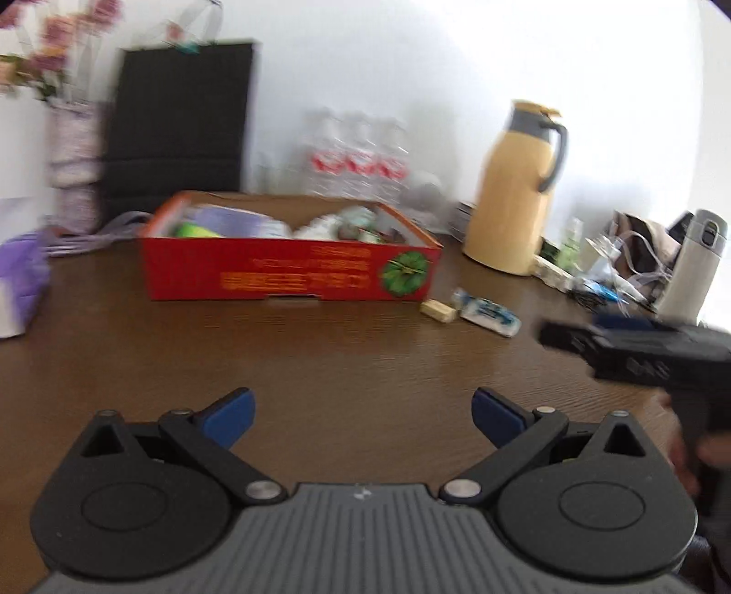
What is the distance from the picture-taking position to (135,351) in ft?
0.79

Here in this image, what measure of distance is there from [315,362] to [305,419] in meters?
0.07

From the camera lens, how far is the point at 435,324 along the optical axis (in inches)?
14.46

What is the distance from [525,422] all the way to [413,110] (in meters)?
0.66

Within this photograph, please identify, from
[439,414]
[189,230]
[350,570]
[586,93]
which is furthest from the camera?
[586,93]

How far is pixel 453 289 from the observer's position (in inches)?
18.15

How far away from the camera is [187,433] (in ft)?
0.25

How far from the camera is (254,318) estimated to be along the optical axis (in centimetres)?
31.8

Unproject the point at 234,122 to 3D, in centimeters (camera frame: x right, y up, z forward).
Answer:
(-19.8, 27.9, 43.7)

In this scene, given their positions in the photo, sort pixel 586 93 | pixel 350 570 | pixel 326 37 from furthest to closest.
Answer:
1. pixel 586 93
2. pixel 326 37
3. pixel 350 570

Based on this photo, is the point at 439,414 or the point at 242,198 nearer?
the point at 439,414

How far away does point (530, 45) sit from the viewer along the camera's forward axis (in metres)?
0.56

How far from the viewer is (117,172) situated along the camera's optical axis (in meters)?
0.41

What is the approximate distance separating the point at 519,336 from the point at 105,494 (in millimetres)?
404

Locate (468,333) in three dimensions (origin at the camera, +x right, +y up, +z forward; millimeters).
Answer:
(113, -29, 361)

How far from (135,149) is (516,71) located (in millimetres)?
788

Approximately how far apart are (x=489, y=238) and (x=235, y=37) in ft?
1.95

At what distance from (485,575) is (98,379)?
11.06 inches

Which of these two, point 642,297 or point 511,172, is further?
point 642,297

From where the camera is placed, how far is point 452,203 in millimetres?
721

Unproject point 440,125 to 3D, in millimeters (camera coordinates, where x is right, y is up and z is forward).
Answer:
(155, 373, 626)

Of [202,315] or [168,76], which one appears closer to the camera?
[202,315]

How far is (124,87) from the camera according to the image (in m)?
0.35
